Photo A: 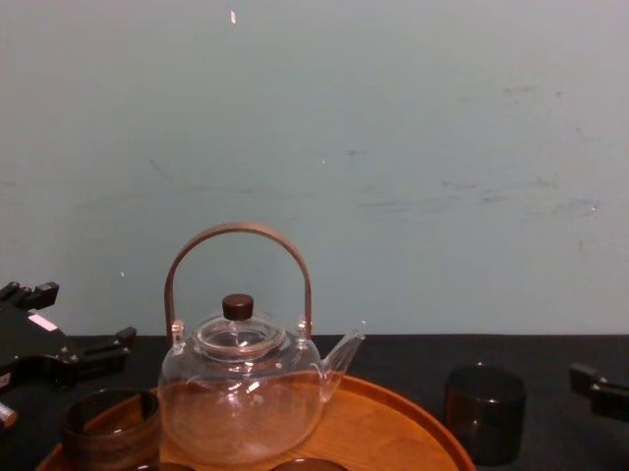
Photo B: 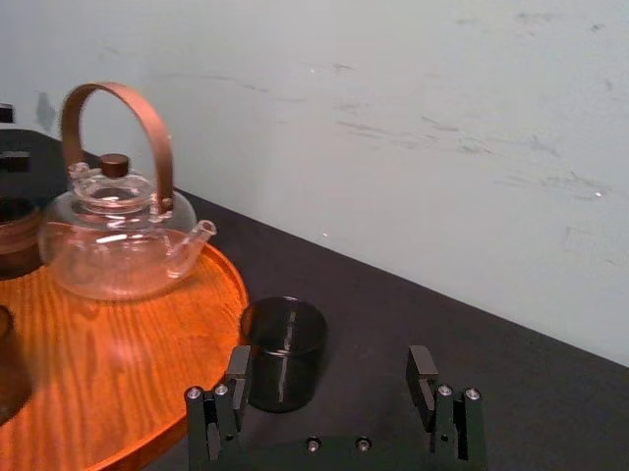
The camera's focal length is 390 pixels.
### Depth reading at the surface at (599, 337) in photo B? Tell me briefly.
394 mm, roughly.

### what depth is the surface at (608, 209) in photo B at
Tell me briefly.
Roughly 354 mm.

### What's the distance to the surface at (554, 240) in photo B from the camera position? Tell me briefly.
385 mm from the camera.

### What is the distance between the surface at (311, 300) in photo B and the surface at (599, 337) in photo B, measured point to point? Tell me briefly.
About 300 mm apart.

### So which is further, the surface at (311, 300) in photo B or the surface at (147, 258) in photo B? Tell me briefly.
the surface at (311, 300) in photo B

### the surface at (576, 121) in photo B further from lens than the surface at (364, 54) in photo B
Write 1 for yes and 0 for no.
0

